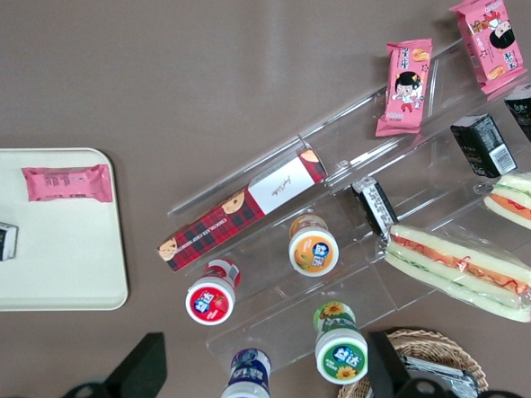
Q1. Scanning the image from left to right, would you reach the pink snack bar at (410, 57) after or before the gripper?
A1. after

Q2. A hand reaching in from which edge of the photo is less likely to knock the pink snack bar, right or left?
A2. left

